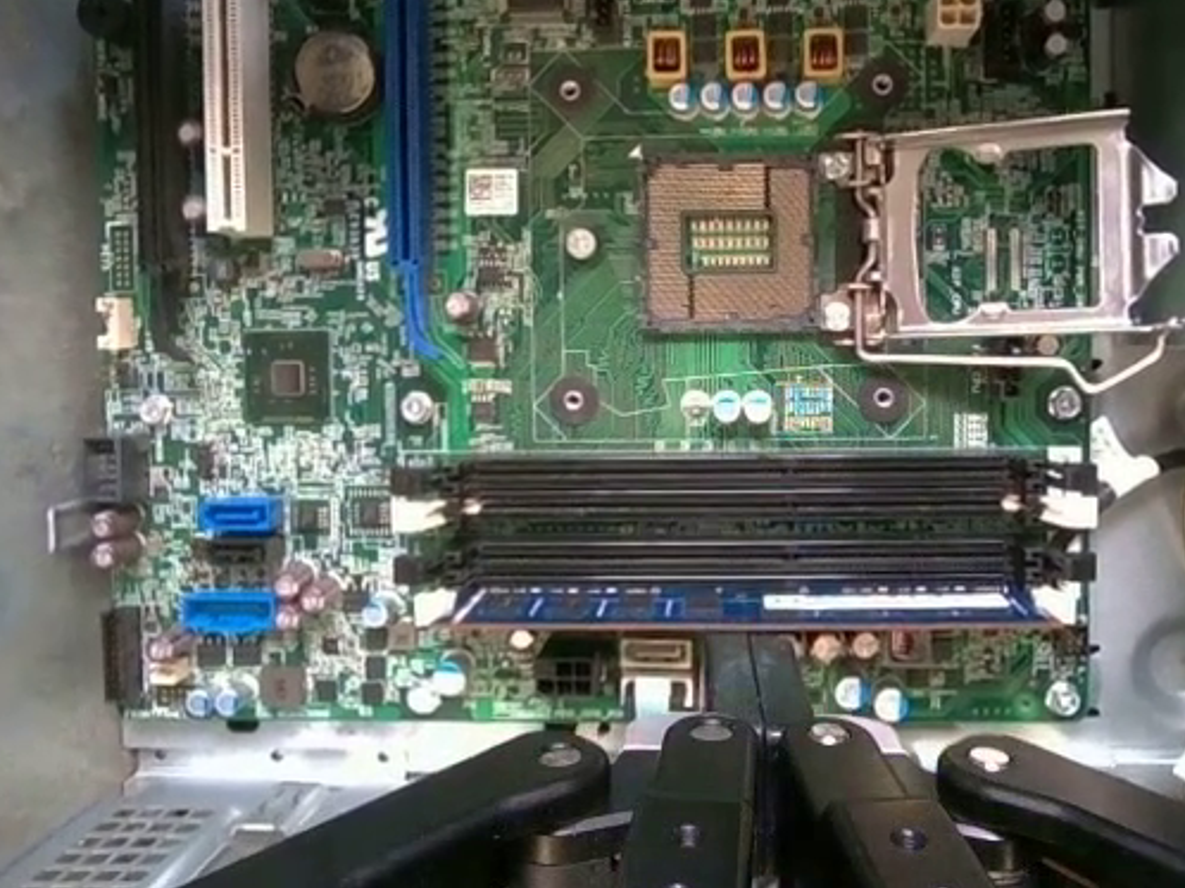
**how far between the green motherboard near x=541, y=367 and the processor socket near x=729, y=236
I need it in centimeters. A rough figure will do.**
6

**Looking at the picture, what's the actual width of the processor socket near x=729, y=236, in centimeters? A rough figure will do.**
4

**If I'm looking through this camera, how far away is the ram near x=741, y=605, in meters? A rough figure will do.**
0.21

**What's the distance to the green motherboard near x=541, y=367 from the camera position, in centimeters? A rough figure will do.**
23

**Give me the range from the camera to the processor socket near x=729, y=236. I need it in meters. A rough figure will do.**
0.23

